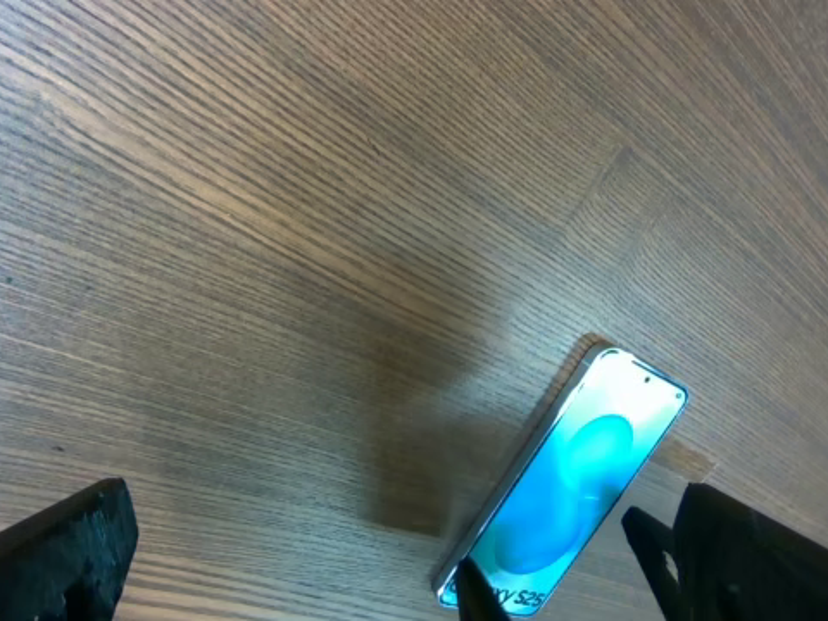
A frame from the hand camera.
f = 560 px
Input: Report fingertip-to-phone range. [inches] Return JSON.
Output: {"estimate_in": 8.1}
